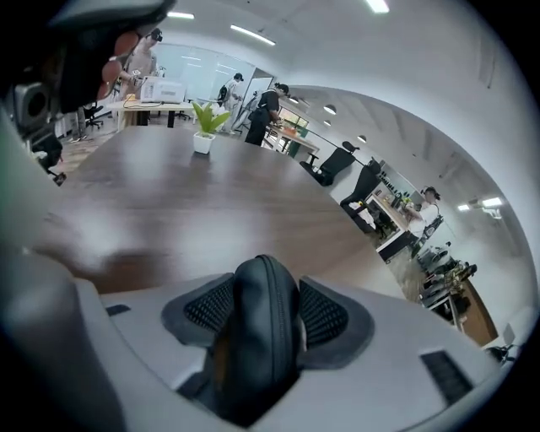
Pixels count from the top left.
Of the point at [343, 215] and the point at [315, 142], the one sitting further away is the point at [315, 142].
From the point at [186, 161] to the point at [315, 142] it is one hundred eleven inches.
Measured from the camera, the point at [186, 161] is eleven inches away.
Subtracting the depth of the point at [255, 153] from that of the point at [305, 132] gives eighty-three inches.
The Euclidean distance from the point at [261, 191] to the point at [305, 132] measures one hundred twenty-one inches.
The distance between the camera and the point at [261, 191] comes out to twelve inches.
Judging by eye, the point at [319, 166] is ninety-three inches from the camera.
